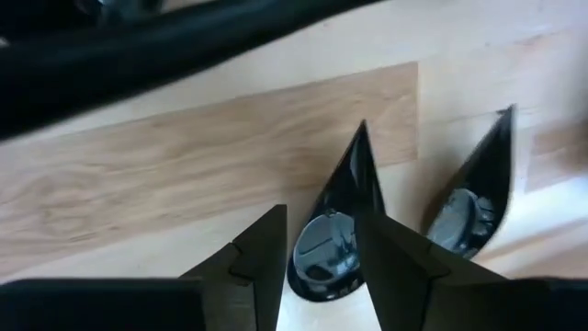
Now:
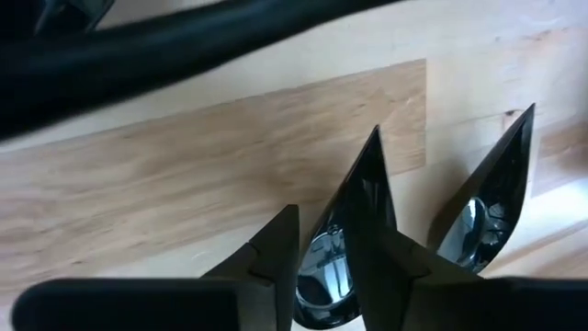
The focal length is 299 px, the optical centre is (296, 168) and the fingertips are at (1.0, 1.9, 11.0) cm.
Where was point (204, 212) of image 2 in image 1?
[219, 191]
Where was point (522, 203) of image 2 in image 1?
[507, 196]
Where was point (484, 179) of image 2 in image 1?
[470, 173]
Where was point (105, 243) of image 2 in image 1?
[136, 212]
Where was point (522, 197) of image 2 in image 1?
[510, 190]
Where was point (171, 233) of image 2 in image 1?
[191, 207]
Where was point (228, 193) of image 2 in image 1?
[239, 175]
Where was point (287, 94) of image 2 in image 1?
[292, 91]
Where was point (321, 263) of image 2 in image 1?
[318, 243]
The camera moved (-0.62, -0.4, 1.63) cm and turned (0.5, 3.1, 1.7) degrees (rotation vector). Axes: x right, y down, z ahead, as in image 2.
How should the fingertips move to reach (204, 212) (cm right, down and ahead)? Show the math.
In image 1: (219, 191)
Lens distortion: small
With the camera's turn undone = (219, 191) rotated by (-0.5, -3.1, -1.7) degrees = (202, 197)
Parallax in y = 197 - 212 = -15 px
Pixels from centre = 197 - 168 = 29 px
Depth = (focal length * move down - pixels from centre * move ahead) / parallax = (299 * (-0.4) - 29 * 1.63) / (-15) = (-119.6 - 47.27) / (-15) = -166.87 / (-15) = 11.1 cm
Right of the camera = (x - centre x) * depth / focal length = (204 - 296) * 11.1 / 299 = -3.4 cm
Down from the camera = (y - centre y) * depth / focal length = (212 - 168) * 11.1 / 299 = 1.6 cm
From the fingertips = (right, down, depth) - fingertips = (-3.4, 1.6, 11.1) - (1.0, 1.9, 11.0) = (-4.4, -0.3, 0.1) cm
Would the fingertips close on that exact spot? maybe
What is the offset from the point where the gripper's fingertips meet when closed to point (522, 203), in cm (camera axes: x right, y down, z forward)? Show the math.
In image 1: (507, 196)
Lens distortion: small
With the camera's turn undone = (507, 196) rotated by (-0.5, -3.1, -1.7) degrees = (485, 192)
Parallax in x = 485 - 522 = -37 px
Pixels from centre = 485 - 296 = 189 px
Depth = (focal length * move right - pixels from centre * move ahead) / parallax = (299 * (-0.62) - 189 * 1.63) / (-37) = (-185.38 - 308.07) / (-37) = -493.45 / (-37) = 13.3 cm
Right of the camera ~ 10.2 cm
Down from the camera ~ 1.6 cm
From the fingertips = (right, down, depth) - fingertips = (10.2, 1.6, 13.3) - (1.0, 1.9, 11.0) = (9.2, -0.3, 2.3) cm
Would the fingertips close on that exact spot? no
